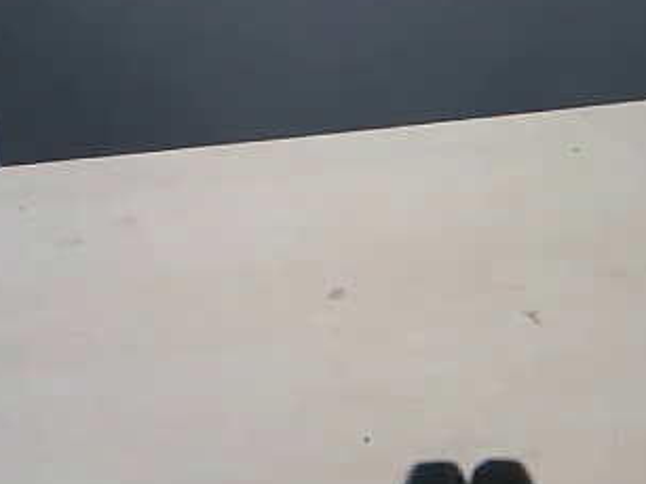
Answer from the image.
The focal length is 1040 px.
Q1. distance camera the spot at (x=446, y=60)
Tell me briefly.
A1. Its depth is about 107.5 centimeters.

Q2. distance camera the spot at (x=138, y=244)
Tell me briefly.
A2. Its depth is about 61.9 centimeters.

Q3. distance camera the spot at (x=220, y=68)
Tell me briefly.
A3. Its depth is about 110.0 centimeters.

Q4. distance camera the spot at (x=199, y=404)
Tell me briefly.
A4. Its depth is about 47.8 centimeters.

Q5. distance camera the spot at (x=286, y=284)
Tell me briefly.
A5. Its depth is about 55.9 centimeters.

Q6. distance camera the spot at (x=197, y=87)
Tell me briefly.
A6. Its depth is about 111.3 centimeters.

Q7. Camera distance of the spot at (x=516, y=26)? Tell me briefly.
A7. The depth is 105.1 centimeters.

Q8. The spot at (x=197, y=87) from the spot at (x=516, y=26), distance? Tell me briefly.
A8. It comes to 33.7 centimeters.

